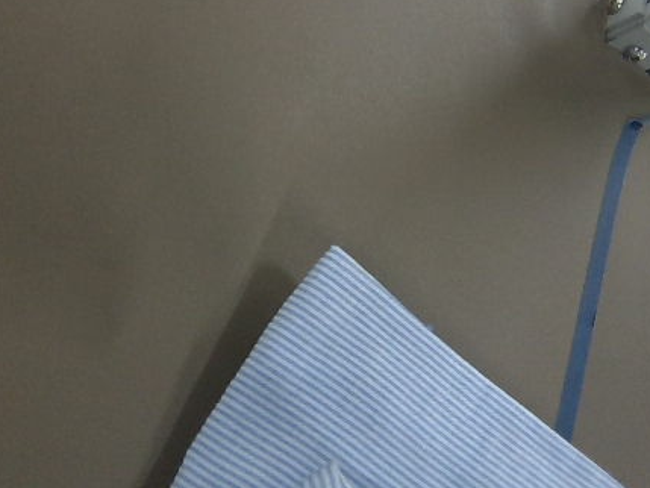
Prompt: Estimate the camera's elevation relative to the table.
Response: About 23.5 cm.

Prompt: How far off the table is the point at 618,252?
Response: About 0.0 cm.

